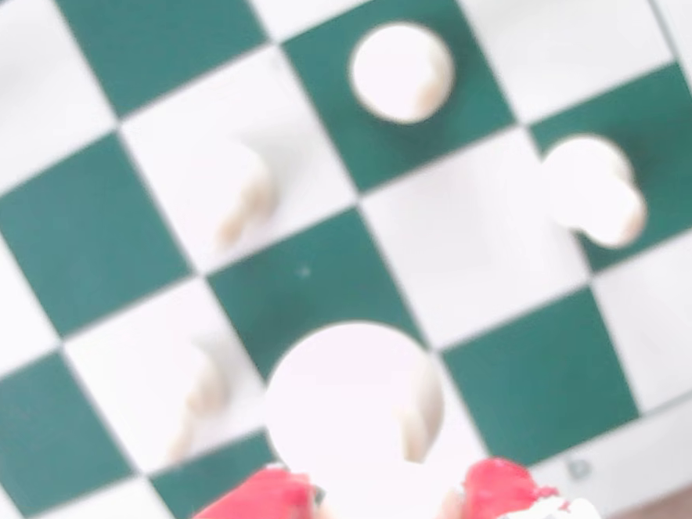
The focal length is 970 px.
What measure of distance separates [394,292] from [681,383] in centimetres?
7.1

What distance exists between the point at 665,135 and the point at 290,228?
83 millimetres

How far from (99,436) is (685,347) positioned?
138 millimetres

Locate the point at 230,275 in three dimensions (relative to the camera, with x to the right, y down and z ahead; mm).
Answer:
(-25, 3, 208)

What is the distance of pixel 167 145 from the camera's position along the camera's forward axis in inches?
7.90

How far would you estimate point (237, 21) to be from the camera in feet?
0.63

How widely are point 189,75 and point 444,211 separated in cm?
6.1

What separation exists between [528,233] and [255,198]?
0.06 metres

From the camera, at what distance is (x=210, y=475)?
0.728ft

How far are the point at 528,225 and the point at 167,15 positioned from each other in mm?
88

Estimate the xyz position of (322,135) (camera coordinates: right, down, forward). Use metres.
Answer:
(-0.005, -0.026, 0.200)

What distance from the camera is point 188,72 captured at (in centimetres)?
19.6

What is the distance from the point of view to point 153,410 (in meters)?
0.22

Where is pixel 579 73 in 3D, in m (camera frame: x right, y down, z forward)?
(0.048, -0.039, 0.195)

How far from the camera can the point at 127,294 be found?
210 millimetres

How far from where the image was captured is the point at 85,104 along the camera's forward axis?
0.20 meters

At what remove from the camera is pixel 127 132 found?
0.656ft

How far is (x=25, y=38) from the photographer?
7.65 inches
